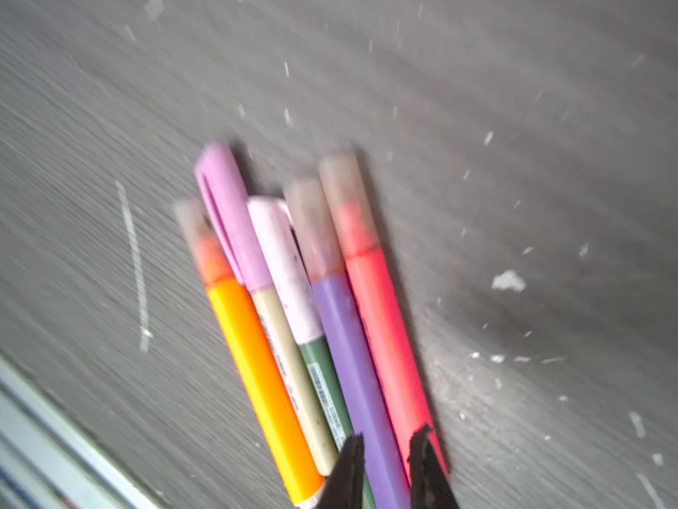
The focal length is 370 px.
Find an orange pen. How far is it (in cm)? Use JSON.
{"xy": [230, 299], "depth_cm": 15.4}
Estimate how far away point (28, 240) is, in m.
0.199
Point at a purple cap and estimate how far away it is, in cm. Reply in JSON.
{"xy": [223, 189], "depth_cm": 15.0}
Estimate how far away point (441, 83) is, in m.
0.135
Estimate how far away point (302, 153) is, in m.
0.153
